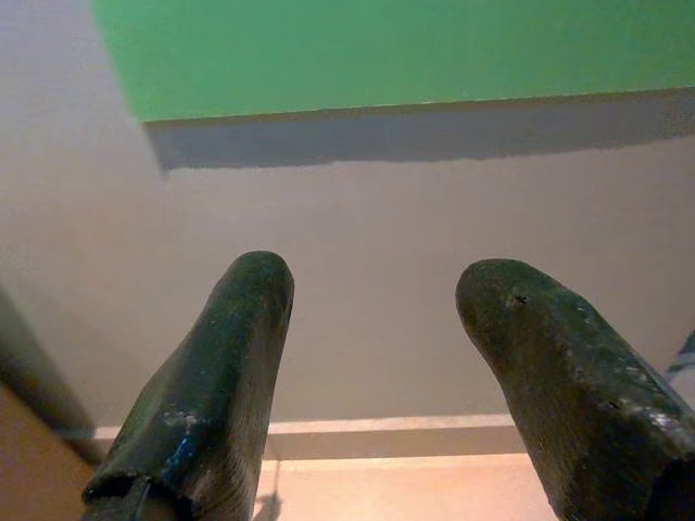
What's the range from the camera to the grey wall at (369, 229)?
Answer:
47.4 cm
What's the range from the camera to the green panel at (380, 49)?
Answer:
35.5 cm
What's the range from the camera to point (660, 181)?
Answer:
43.2 cm
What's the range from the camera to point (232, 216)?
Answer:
46.6 cm
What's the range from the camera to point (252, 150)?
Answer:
41.9 cm
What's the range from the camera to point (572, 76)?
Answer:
36.5 cm
